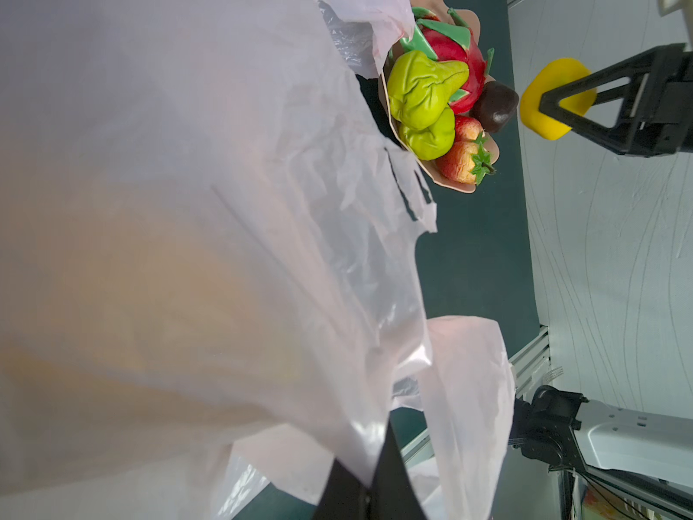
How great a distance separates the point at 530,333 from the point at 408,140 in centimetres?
51.2

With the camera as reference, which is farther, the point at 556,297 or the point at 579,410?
the point at 556,297

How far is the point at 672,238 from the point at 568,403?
35.1cm

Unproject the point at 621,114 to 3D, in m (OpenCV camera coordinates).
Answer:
(0.221, -0.110, 0.215)

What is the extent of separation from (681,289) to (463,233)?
0.42 meters

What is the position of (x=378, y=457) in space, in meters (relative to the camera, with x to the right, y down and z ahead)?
(0.008, 0.046, 0.073)

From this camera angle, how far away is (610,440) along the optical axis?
0.34 metres

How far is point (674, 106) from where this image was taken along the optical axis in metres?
0.19

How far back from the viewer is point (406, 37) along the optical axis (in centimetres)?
28.7

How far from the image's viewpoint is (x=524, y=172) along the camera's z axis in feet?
2.06

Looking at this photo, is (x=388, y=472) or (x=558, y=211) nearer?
(x=388, y=472)

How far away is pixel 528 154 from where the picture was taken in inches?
24.41

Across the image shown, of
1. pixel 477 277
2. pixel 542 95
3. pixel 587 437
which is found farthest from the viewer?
pixel 477 277

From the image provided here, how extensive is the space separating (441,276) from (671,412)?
544 mm

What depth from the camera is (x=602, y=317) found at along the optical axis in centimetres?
56.9

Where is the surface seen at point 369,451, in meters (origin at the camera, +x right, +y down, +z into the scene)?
(0.006, 0.045, 0.073)

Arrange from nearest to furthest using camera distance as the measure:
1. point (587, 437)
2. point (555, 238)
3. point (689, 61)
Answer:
point (689, 61)
point (587, 437)
point (555, 238)

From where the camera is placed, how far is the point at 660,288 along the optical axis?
0.49 m

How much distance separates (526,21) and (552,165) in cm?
30.0

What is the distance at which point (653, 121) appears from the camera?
7.86 inches

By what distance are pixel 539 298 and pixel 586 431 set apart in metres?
0.35

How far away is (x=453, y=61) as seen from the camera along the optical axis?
301mm

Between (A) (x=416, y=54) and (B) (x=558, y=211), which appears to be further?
(B) (x=558, y=211)
